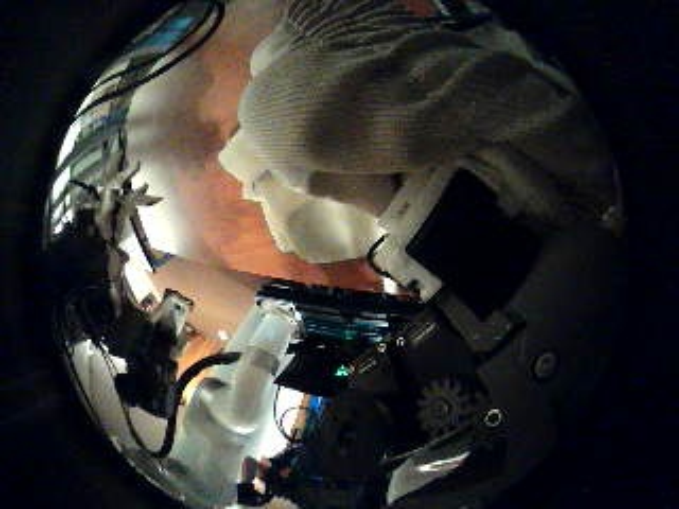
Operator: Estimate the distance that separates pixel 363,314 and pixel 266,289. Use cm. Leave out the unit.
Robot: 26.4
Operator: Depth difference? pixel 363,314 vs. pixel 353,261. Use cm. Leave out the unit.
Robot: 13.5
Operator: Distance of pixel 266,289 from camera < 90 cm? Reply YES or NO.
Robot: YES
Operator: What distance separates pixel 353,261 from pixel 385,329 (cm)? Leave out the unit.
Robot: 26.1
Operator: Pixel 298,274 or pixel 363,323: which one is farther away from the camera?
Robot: pixel 363,323
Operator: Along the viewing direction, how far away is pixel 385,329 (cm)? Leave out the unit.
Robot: 36.7
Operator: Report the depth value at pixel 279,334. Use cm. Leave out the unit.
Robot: 35.5
